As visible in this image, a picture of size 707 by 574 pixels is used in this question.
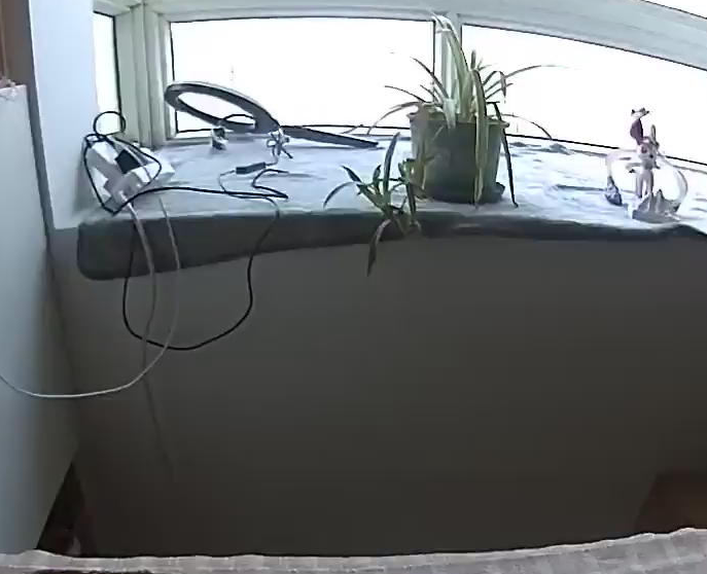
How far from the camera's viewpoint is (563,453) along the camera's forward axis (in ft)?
3.118

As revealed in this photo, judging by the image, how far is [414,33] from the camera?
1.477m

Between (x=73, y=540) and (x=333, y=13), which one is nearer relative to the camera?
(x=73, y=540)

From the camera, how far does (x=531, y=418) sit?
36.17 inches

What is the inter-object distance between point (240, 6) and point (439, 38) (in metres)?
0.476

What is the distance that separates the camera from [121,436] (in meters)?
0.855

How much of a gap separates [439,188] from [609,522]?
0.670m

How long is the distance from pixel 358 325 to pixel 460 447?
0.255 m

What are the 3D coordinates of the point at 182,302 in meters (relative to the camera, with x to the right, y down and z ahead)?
(-0.221, 0.018, 0.804)

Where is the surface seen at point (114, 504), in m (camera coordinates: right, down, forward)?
(-0.372, 0.333, 0.895)

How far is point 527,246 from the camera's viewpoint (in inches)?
32.75

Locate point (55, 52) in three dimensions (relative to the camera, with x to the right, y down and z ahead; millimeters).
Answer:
(-388, -342, 763)

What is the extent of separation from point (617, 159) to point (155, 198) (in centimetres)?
78.1

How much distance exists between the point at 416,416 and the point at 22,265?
0.568 meters

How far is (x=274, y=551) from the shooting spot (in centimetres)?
94.1

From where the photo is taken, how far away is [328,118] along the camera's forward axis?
1521 millimetres

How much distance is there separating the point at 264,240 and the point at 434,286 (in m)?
0.228

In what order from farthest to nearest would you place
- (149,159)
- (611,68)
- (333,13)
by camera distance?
(611,68)
(333,13)
(149,159)

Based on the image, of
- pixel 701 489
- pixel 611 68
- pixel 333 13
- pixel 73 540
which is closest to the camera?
pixel 73 540

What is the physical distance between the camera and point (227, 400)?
2.789ft

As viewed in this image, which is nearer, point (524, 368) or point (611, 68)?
point (524, 368)

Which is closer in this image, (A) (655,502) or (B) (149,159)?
(B) (149,159)

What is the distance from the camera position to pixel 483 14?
1430 millimetres
